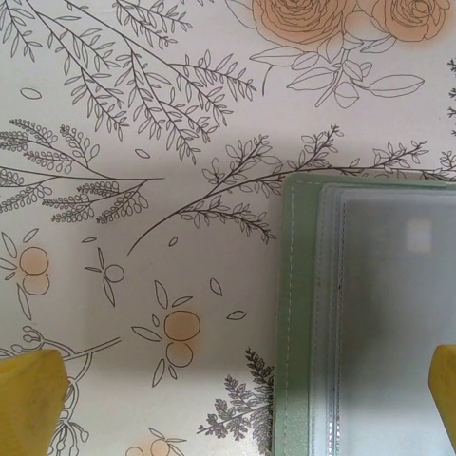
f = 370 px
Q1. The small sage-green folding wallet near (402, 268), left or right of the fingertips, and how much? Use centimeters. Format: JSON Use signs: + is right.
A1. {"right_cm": 5.3}

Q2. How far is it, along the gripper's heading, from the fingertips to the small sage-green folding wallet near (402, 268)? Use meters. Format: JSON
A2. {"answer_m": 0.039}

